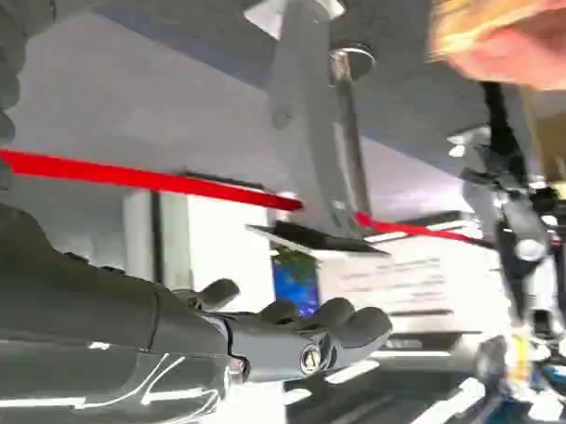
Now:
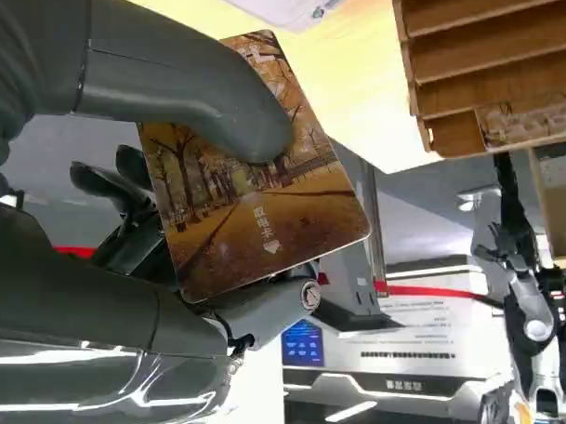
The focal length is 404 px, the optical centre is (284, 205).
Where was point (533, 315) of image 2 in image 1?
[525, 234]
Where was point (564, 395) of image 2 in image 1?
[559, 316]
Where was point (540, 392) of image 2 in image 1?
[534, 314]
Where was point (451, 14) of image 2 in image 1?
out of view
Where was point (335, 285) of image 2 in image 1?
[310, 209]
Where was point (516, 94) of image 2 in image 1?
out of view
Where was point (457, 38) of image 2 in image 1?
out of view
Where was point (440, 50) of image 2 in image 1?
out of view
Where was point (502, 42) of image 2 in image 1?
out of view
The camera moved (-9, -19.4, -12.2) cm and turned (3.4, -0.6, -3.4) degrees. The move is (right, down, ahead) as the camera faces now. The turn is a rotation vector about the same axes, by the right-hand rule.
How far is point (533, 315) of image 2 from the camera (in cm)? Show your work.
In image 1: (525, 234)
Lens distortion: small
Corrected for the turn = (525, 234) rotated by (-3.4, 0.6, 3.4) degrees = (530, 273)
Shift in y = 273 - 315 = -42 px
Pixels from centre = 273 - 205 = 68 px
Depth = (focal length * move down - pixels from centre * move ahead) / shift = (404 * (-19.4) - 68 * (-12.2)) / (-42) = (-7837.6 - (-829.6)) / (-42) = -7008 / (-42) = 166.9 cm
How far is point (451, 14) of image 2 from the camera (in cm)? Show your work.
In image 1: out of view, so can't triangulate
Depth by eye ≈ 20.1 cm
